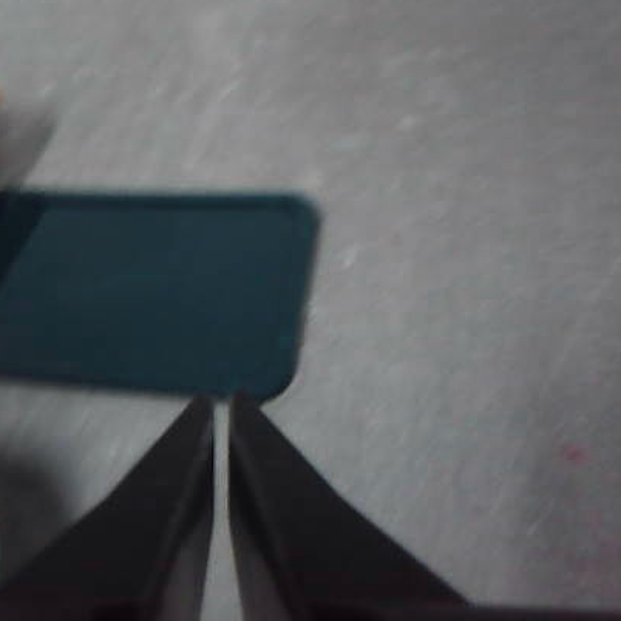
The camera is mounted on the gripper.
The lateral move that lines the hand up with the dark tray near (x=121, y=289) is 0.065 m left.
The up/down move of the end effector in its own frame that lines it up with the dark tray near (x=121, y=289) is 0.121 m down.
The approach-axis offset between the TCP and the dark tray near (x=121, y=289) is 0.318 m.
